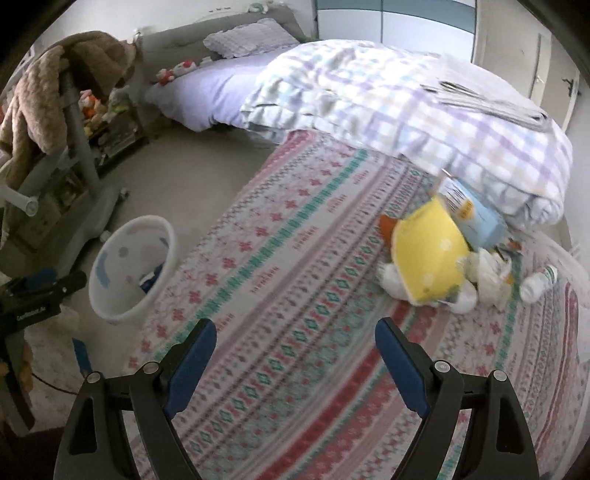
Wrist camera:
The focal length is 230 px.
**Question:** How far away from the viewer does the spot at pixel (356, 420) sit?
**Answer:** 160 mm

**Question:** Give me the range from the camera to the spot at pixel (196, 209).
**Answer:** 760 mm

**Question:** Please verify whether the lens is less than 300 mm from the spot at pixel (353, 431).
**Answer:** yes

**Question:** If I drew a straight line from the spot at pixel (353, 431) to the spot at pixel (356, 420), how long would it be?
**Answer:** 12 mm

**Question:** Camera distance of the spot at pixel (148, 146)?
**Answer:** 1178 mm

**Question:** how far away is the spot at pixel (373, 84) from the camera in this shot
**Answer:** 294 mm

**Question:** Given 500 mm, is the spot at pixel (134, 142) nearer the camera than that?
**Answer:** no

